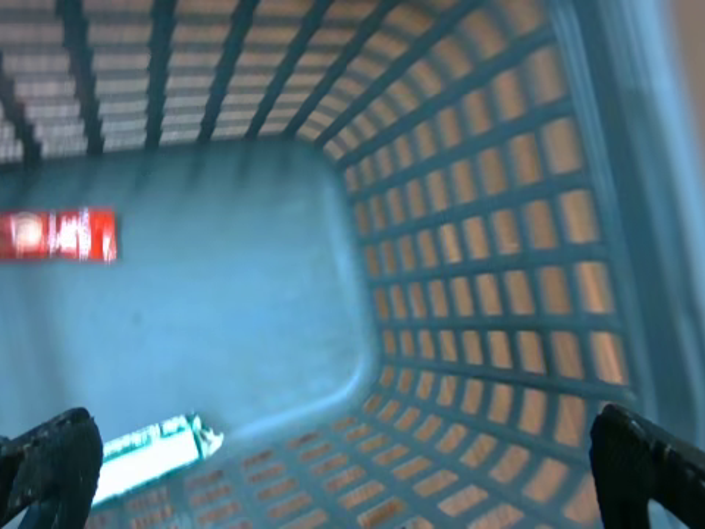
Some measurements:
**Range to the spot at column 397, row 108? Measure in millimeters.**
314 millimeters

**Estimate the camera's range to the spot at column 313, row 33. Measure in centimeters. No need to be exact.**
26 centimeters

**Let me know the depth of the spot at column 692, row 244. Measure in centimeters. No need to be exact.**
20 centimeters

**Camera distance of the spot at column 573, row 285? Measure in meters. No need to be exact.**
0.24 meters

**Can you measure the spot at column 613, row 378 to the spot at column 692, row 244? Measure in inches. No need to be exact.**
3 inches

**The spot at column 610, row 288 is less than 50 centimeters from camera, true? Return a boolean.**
true

